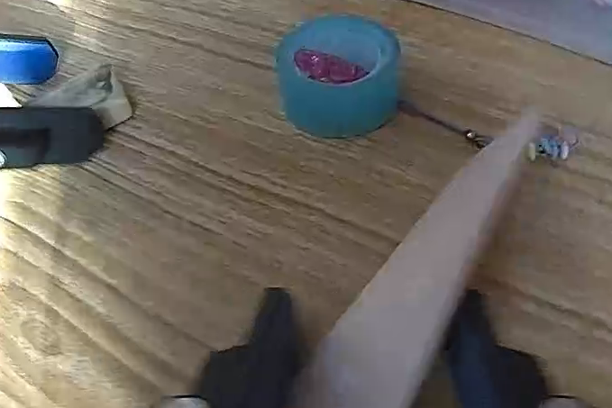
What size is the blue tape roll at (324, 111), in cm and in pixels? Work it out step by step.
Real span ≈ 3.6 cm
Edges: (278, 76), (398, 76)
Span in the image = 398 - 278 = 120 px
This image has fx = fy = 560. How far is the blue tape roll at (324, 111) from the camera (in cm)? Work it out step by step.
Distance from the camera = focal length · real span / span in the image = 560 · 3.6 / 120 = 16.8 cm
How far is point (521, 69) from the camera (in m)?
0.19
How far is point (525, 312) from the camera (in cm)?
13.1
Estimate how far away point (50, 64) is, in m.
0.18
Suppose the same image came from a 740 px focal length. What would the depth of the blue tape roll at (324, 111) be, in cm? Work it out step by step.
Distance from the camera = focal length · real span / span in the image = 740 · 3.6 / 120 = 22.2 cm
